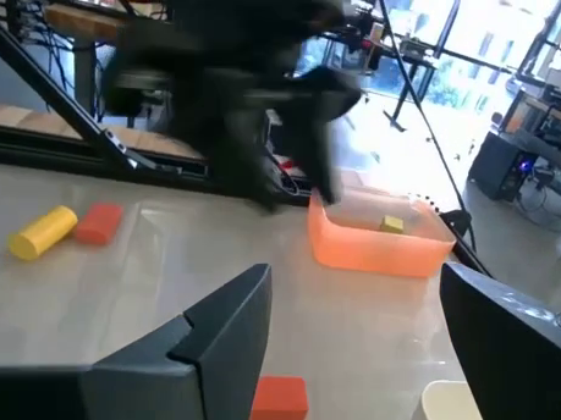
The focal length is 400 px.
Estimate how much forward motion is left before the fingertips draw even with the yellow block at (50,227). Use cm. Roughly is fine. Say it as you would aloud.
twenty-six centimetres
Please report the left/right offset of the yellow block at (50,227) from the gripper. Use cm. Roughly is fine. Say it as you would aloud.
left by twenty-eight centimetres
